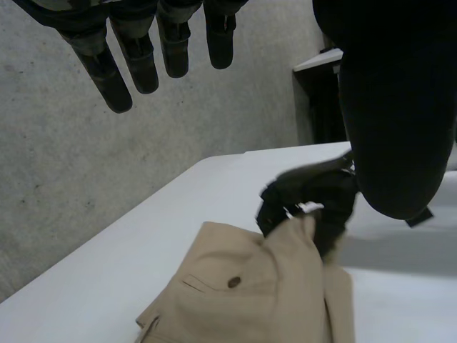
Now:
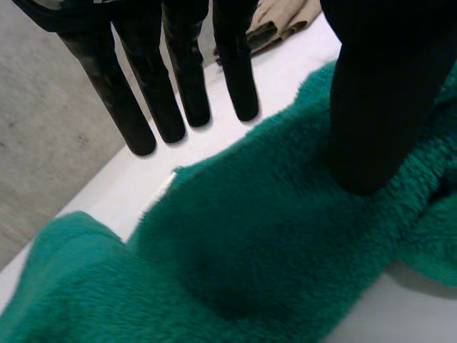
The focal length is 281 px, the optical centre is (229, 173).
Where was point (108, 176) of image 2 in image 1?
[102, 250]
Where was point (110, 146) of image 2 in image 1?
[111, 214]
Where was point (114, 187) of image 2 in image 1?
[106, 273]
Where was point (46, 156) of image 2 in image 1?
[55, 217]
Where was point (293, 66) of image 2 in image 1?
hidden
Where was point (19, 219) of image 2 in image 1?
[13, 270]
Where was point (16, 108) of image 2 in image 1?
[45, 173]
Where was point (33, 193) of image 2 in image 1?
[33, 248]
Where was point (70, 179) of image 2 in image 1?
[68, 239]
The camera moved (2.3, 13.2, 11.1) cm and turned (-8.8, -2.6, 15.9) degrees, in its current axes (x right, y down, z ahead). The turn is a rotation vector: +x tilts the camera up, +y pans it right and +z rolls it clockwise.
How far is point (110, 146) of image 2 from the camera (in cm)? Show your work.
In image 1: (111, 214)
Lens distortion: small
Corrected for the turn = (111, 214) rotated by (8.8, 2.6, -15.9) degrees = (137, 199)
Disparity in y = 199 - 146 = 53 px
Pixels from centre = 199 - 173 = 26 px
Depth = (focal length * move down - pixels from centre * move ahead) / disparity = (281 * 13.2 - 26 * 11.1) / 53 = (3709.2 - 288.6) / 53 = 3420.6 / 53 = 64.5 cm
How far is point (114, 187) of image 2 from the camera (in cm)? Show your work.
In image 1: (106, 273)
Lens distortion: small
Corrected for the turn = (106, 273) rotated by (8.8, 2.6, -15.9) degrees = (150, 252)
Disparity in y = 252 - 187 = 65 px
Pixels from centre = 252 - 173 = 79 px
Depth = (focal length * move down - pixels from centre * move ahead) / disparity = (281 * 13.2 - 79 * 11.1) / 65 = (3709.2 - 876.9) / 65 = 2832.3 / 65 = 43.6 cm
